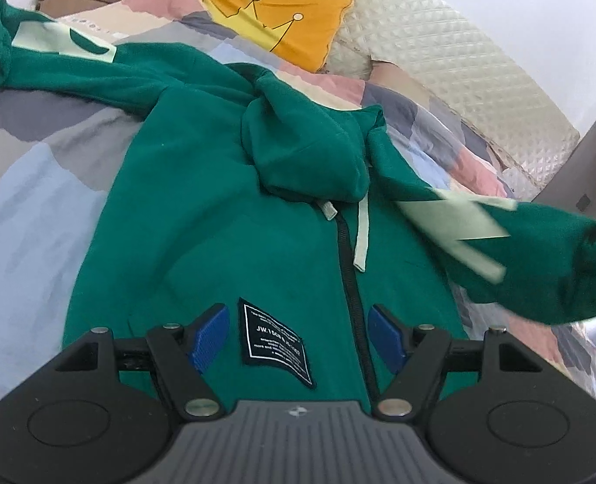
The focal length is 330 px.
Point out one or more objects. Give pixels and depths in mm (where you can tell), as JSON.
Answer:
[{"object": "green hoodie", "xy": [221, 231], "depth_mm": 281}, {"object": "yellow pillow", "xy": [273, 22], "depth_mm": 860}, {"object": "sleeve", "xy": [513, 248]}, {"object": "patchwork bed", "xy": [16, 205]}, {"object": "black label", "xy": [275, 346], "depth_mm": 185}, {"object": "zip", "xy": [350, 292], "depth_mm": 306}]

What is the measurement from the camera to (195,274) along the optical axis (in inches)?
8.79

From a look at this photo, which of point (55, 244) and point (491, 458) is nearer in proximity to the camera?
point (491, 458)

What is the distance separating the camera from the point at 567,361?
1.698ft

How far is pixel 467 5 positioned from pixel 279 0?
75.1cm

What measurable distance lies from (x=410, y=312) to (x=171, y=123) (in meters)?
0.33

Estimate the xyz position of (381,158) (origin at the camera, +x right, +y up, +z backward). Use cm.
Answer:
(13.0, 12.9, -48.8)

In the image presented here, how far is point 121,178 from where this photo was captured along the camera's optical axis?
263 millimetres

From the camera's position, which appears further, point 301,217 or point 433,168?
point 433,168

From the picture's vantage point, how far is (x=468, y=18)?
36.85 inches

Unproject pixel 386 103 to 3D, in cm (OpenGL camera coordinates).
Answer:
(25.5, 39.8, -85.9)

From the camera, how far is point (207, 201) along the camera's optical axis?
0.29 m

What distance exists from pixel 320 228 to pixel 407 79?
0.94 m

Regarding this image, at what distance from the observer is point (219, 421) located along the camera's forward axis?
0.184ft

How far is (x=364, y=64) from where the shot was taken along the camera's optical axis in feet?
3.50

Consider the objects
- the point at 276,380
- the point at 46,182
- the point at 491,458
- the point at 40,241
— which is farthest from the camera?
the point at 46,182

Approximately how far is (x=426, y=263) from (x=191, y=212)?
0.29 meters

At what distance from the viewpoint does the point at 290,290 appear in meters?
0.27
